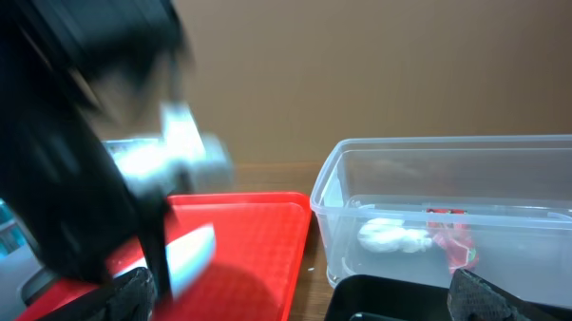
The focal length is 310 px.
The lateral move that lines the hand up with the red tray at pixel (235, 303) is 7.1 centimetres left.
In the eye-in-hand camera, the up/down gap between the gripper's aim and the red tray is 19.3 centimetres down.
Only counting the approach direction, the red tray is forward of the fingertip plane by 16.5 centimetres.
